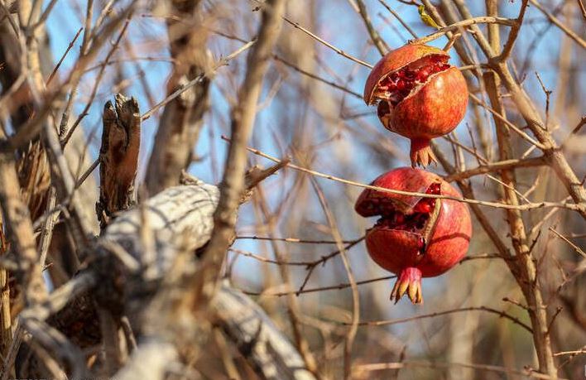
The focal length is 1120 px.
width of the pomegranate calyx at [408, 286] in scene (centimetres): 2
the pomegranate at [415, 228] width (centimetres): 7
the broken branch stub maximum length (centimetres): 10
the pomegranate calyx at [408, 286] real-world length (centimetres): 3
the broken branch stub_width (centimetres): 3
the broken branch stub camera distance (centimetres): 80
